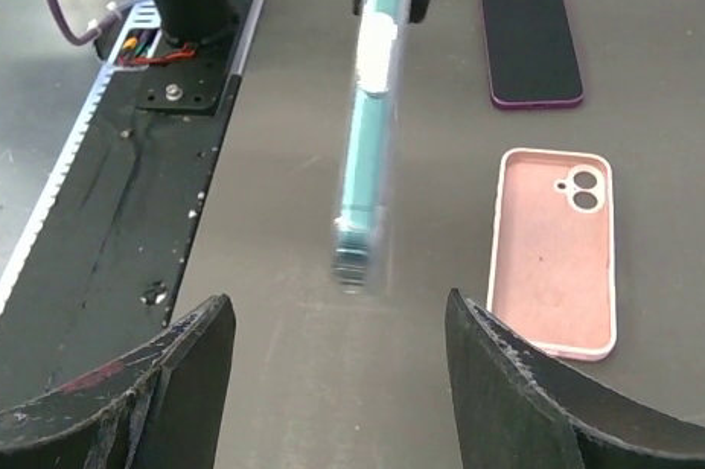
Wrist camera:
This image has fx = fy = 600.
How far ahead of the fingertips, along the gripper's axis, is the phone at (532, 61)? 0.332 meters
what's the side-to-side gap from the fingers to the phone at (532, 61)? right 0.148 meters
